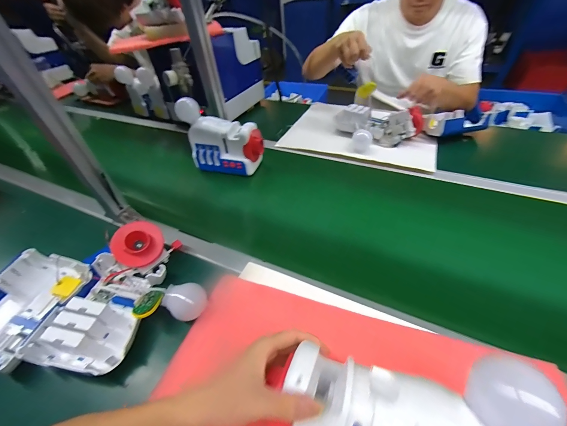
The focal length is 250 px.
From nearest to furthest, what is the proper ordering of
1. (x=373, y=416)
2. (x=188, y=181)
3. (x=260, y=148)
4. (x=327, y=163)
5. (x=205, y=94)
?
(x=373, y=416) → (x=260, y=148) → (x=205, y=94) → (x=327, y=163) → (x=188, y=181)

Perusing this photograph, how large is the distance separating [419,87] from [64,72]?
1394 millimetres

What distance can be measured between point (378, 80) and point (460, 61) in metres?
0.256

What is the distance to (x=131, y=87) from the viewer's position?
34.96 inches

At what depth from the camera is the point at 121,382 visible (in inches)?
16.01

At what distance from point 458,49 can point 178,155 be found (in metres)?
1.108

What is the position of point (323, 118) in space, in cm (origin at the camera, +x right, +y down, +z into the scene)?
(13.2, -30.9, 82.1)

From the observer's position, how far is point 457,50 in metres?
0.807

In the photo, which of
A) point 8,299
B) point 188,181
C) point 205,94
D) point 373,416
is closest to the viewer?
point 373,416

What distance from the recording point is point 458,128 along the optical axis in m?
0.711

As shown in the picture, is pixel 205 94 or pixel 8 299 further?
pixel 205 94

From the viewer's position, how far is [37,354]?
0.372 meters

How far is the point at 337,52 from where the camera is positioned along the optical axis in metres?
0.711

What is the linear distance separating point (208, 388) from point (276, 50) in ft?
9.298

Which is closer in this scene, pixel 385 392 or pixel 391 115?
pixel 385 392

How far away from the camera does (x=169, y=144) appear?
3.473 ft

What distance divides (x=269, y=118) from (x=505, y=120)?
117.5 centimetres

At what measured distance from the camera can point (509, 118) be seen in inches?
49.88

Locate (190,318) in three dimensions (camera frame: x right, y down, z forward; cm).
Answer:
(-15.6, 17.7, 41.9)

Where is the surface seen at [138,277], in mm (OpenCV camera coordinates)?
(-287, 127, 493)

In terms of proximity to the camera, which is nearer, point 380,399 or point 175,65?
point 380,399

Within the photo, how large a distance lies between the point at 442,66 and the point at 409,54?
0.119m

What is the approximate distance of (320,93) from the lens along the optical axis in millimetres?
1506
